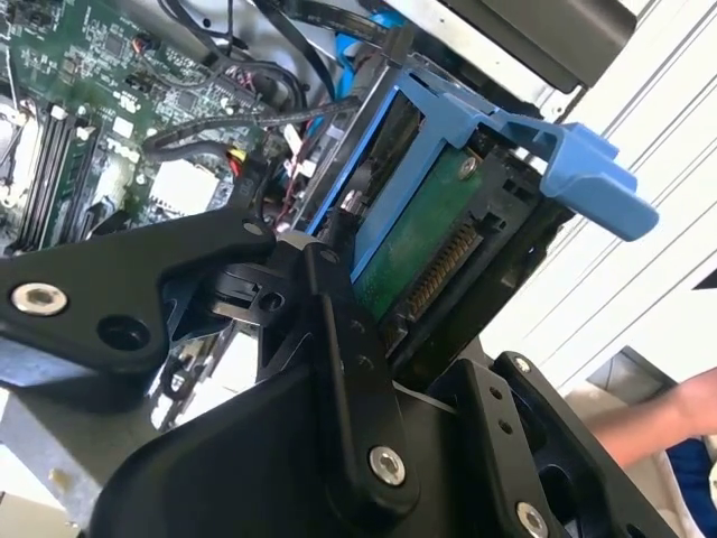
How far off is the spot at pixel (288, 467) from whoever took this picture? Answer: about 6.6 cm
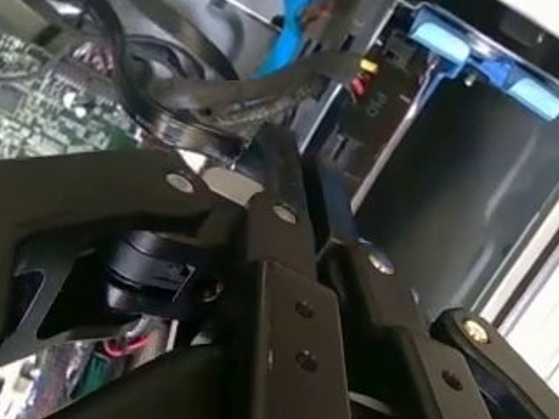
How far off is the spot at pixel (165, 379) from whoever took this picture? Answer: about 8.2 cm
